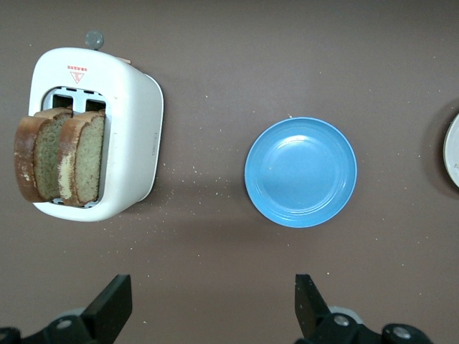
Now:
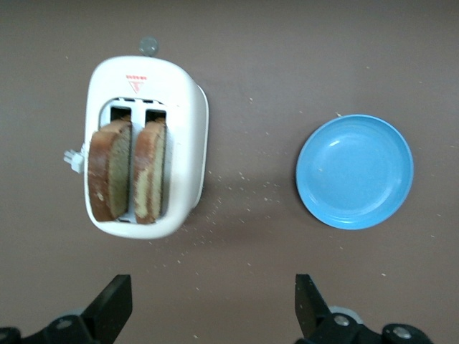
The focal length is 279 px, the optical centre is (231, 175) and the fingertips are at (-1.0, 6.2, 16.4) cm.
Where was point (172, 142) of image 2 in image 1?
[109, 132]
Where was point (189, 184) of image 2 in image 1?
[127, 172]
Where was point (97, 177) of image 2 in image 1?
[23, 159]
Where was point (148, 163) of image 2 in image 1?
[71, 148]
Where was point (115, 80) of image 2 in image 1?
[57, 70]
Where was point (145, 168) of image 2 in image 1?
[68, 153]
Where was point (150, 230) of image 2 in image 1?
[85, 213]
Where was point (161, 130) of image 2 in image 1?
[96, 119]
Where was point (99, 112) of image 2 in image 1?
[41, 99]
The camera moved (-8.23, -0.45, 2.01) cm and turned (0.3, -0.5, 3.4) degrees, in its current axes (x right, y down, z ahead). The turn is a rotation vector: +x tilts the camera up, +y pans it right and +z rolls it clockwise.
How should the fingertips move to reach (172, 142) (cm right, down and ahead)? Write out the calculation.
Match in image 1: (109, 132)
Lens distortion: small
Corrected for the turn = (109, 132) rotated by (-0.3, 0.5, -3.4) degrees = (110, 141)
Parallax in x = 110 - 172 = -62 px
Pixels from centre = 110 - 231 = -121 px
Depth = (focal length * move right - pixels from centre * move ahead) / parallax = (279 * (-8.23) - (-121) * 2.01) / (-62) = (-2296.17 - (-243.21)) / (-62) = -2052.96 / (-62) = 33.1 cm
Right of the camera = (x - centre x) * depth / focal length = (172 - 231) * 33.1 / 279 = -7.0 cm
Down from the camera = (y - centre y) * depth / focal length = (142 - 175) * 33.1 / 279 = -3.9 cm
Offset = (right, down, depth) - fingertips = (-7.0, -3.9, 33.1) - (-1.0, 6.2, 16.4) = (-6.0, -10.1, 16.7) cm
Between the fingers? no
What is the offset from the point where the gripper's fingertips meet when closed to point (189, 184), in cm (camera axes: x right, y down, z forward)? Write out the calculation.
Match in image 1: (127, 172)
Lens distortion: small
Corrected for the turn = (127, 172) rotated by (-0.3, 0.5, -3.4) degrees = (130, 180)
Parallax in x = 130 - 189 = -59 px
Pixels from centre = 130 - 231 = -101 px
Depth = (focal length * move right - pixels from centre * move ahead) / parallax = (279 * (-8.23) - (-101) * 2.01) / (-59) = (-2296.17 - (-203.01)) / (-59) = -2093.16 / (-59) = 35.5 cm
Right of the camera = (x - centre x) * depth / focal length = (189 - 231) * 35.5 / 279 = -5.3 cm
Down from the camera = (y - centre y) * depth / focal length = (184 - 175) * 35.5 / 279 = 1.1 cm
Offset = (right, down, depth) - fingertips = (-5.3, 1.1, 35.5) - (-1.0, 6.2, 16.4) = (-4.3, -5.1, 19.1) cm
Between the fingers? no
